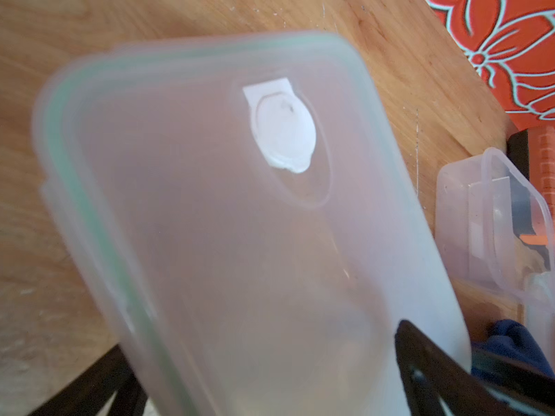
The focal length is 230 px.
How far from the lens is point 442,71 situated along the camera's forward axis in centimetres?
34.0

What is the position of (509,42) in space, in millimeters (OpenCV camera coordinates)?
(396, -266, 397)

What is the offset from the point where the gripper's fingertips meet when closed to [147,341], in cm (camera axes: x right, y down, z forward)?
(-5.0, 0.1, -0.4)

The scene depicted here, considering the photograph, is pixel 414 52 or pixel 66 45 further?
pixel 414 52

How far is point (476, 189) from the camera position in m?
0.248

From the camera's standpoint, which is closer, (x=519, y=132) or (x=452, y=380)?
(x=452, y=380)

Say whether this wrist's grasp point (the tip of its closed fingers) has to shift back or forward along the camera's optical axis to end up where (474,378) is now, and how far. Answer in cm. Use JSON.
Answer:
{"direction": "back", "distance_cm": 2.9}

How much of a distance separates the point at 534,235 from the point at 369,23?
1.297ft

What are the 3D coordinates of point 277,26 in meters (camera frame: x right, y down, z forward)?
(0.000, -0.138, 0.185)

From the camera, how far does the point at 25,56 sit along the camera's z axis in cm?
10.4

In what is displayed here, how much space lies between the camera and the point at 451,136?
33.1 cm

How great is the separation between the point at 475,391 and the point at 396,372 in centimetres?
16.0

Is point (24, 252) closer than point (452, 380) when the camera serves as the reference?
No

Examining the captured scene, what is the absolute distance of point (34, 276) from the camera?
99 millimetres

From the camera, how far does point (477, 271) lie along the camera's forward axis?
0.772 ft

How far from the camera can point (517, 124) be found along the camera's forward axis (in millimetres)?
529

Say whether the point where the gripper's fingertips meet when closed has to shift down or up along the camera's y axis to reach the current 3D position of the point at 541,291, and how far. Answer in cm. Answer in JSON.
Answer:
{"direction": "down", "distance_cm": 8.6}

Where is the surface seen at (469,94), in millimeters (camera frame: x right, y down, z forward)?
(315, -175, 384)

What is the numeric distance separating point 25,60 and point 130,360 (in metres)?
0.133

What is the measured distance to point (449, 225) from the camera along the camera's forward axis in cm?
26.2

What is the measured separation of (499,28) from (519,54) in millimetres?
68

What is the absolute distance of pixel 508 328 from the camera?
300 mm

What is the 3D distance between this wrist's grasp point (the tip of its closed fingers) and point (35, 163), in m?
0.127

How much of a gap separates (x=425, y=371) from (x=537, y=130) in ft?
1.816

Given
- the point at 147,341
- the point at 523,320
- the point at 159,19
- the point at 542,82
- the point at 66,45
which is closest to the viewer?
the point at 147,341

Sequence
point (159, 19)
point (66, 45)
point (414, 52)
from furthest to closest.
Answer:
point (414, 52) → point (159, 19) → point (66, 45)

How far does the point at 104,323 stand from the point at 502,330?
0.414m
